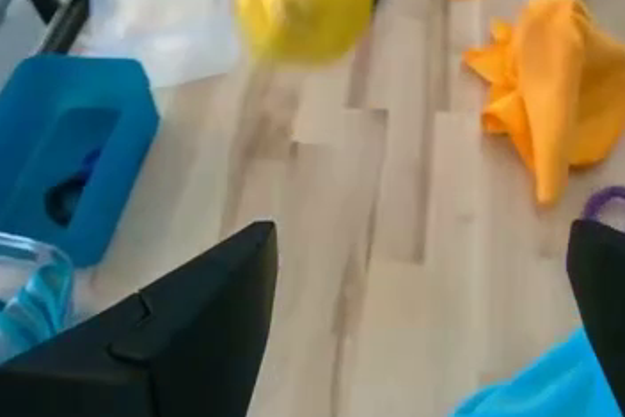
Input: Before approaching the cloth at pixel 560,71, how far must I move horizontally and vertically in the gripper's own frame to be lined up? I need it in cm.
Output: It's 13.1 centimetres right and 4.5 centimetres down in the gripper's frame.
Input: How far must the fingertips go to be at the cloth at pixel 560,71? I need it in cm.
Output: 36.5 centimetres in a straight line.
